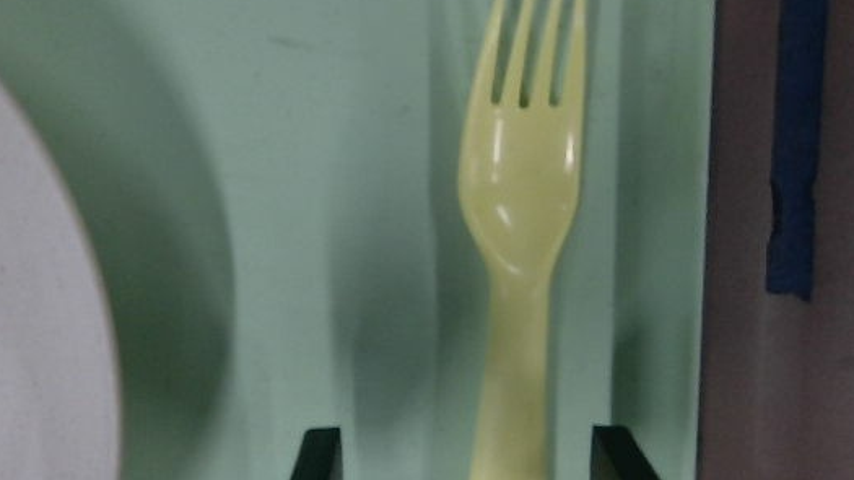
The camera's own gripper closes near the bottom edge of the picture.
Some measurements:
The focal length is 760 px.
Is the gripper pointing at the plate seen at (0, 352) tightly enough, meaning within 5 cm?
no
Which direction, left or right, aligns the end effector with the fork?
right
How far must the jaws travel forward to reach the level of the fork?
0.7 cm
